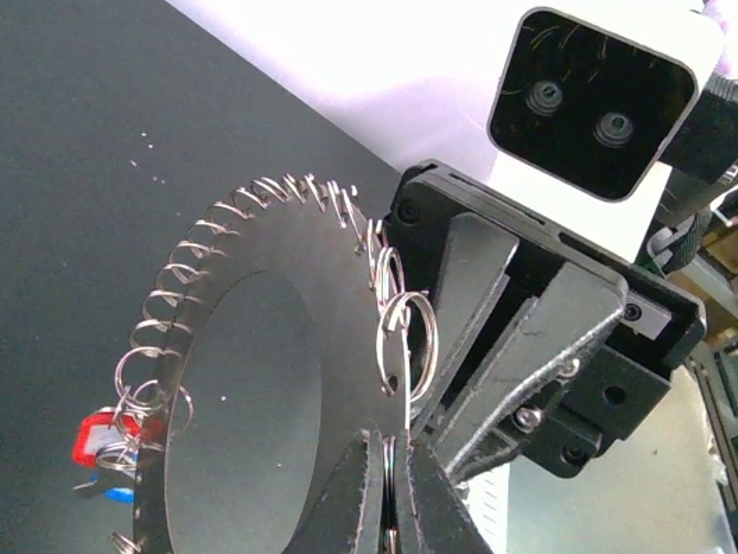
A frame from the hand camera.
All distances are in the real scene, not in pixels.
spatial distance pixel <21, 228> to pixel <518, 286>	35.4 cm.
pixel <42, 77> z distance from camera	45.9 cm.
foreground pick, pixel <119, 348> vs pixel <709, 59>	Pixel <709, 59>.
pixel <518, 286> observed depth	15.7 cm.
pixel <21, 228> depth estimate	37.3 cm.
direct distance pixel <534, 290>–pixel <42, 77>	47.2 cm.
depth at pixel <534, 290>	15.5 cm.
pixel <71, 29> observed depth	51.2 cm.
